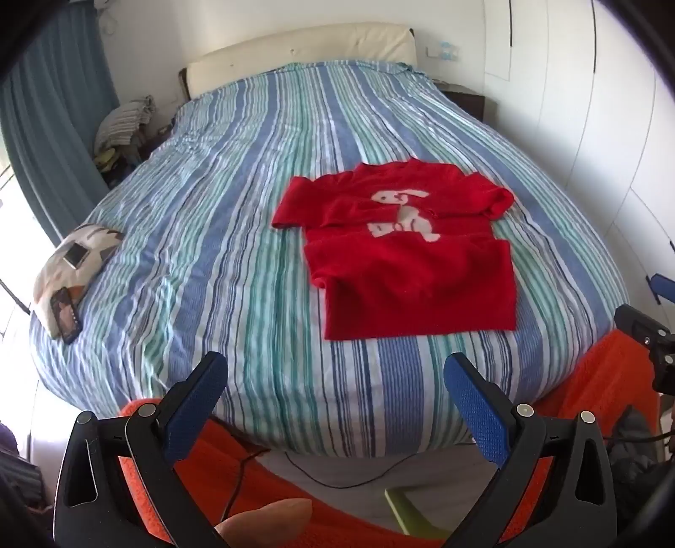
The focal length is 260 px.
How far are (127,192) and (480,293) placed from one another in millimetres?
1214

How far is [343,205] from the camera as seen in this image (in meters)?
0.454

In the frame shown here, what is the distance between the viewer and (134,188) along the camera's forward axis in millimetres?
792

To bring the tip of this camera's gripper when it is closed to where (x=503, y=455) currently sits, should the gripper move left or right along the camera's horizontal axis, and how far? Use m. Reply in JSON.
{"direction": "right", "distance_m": 0.058}

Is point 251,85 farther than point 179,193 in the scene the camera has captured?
Yes

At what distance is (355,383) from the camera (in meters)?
0.276

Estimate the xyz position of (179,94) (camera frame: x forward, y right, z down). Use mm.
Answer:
(1356, -1187, -1416)

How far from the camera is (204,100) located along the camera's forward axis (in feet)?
4.066

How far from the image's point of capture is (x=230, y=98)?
1172 millimetres

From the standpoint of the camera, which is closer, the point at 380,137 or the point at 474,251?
the point at 474,251

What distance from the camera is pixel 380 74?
109.8 centimetres

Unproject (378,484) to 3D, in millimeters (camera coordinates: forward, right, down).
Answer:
(661, 150, 689)

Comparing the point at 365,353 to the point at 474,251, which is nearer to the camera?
the point at 365,353

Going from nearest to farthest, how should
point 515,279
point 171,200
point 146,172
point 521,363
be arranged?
point 521,363 < point 515,279 < point 171,200 < point 146,172

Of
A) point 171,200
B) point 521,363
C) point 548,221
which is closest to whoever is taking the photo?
point 521,363

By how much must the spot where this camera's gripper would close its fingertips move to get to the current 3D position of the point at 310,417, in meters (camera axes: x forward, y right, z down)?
(0.132, -0.026, 0.122)

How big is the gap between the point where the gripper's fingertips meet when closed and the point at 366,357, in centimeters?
17.5

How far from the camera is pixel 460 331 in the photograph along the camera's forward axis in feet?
0.950

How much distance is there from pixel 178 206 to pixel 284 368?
1.774 ft

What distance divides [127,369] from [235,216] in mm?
369

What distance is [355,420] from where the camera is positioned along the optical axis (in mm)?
257

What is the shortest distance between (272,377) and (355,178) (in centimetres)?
41.4

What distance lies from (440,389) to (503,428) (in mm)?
218

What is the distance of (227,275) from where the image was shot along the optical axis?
402mm

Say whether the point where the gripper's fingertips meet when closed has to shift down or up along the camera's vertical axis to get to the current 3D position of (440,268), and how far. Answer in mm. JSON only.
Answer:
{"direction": "up", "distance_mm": 49}

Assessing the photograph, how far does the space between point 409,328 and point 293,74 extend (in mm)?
1525

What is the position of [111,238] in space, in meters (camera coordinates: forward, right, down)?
(0.552, -0.656, -0.118)
